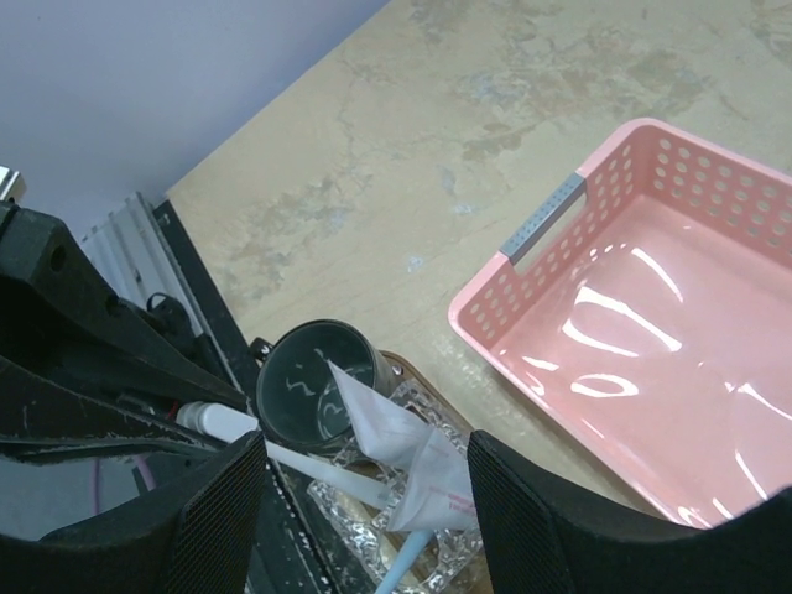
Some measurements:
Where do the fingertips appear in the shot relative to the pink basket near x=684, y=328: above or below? The fingertips appear below the pink basket near x=684, y=328 in the shot.
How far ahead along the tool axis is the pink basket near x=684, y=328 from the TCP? 192 millimetres or so.
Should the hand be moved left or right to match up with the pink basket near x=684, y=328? I'd say right.
